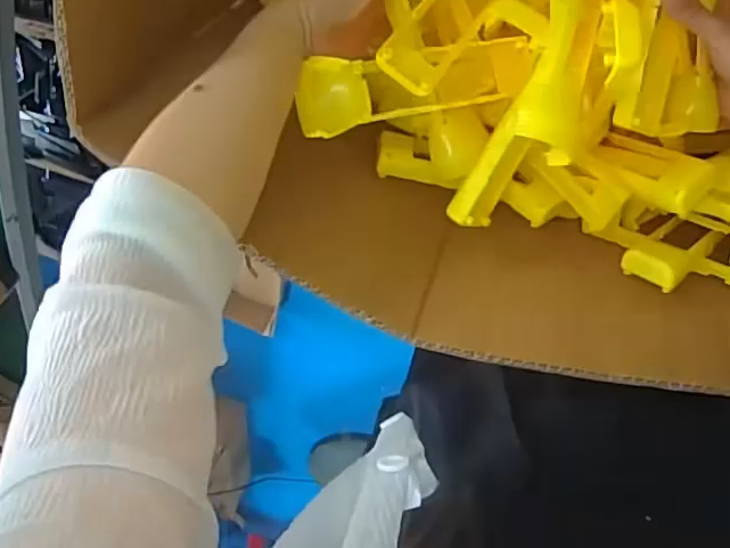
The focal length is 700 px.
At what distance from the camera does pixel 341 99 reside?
442mm

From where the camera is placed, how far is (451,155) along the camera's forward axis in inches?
19.36

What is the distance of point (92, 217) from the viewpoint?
0.31 m

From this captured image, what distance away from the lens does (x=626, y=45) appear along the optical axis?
33.7 cm

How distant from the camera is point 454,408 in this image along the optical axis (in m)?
0.48

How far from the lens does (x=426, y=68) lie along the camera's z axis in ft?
1.41

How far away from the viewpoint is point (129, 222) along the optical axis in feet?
0.98

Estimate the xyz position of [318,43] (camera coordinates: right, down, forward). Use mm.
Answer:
(-33, -146, 433)

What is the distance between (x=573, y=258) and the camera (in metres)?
0.47

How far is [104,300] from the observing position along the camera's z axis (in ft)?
0.92
